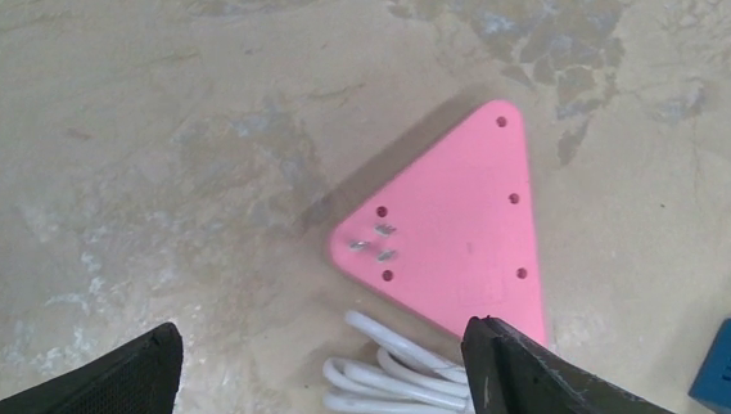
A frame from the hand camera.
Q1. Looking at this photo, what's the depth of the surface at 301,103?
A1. Depth: 32.5 centimeters.

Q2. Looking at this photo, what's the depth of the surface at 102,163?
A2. Depth: 30.2 centimeters.

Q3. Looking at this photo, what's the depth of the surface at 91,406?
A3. Depth: 9.4 centimeters.

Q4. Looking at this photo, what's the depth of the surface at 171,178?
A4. Depth: 30.8 centimeters.

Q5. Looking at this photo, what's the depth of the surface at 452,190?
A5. Depth: 30.4 centimeters.

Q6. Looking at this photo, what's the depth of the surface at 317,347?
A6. Depth: 31.3 centimeters.

